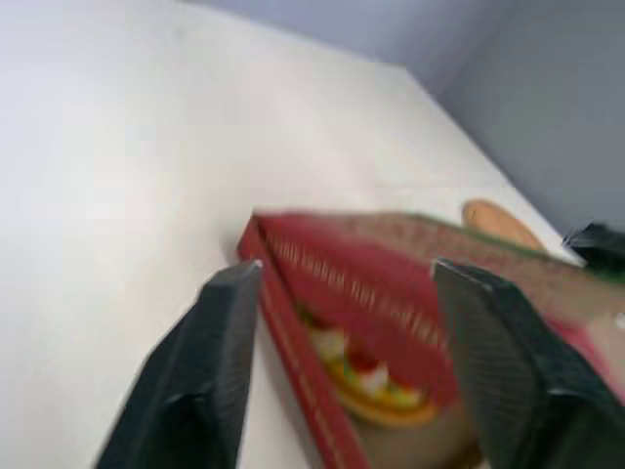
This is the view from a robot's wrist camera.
* **the point at (526, 222) z distance from camera:** 70 centimetres
* **the point at (439, 294) z distance from camera:** 10 centimetres
* **the point at (283, 228) z distance from camera:** 26 centimetres
* **the point at (346, 351) z distance from camera:** 24 centimetres
* **the point at (189, 235) z distance from camera:** 30 centimetres
* **the point at (316, 369) z distance from camera:** 23 centimetres
* **the point at (500, 210) distance from lens:** 64 centimetres
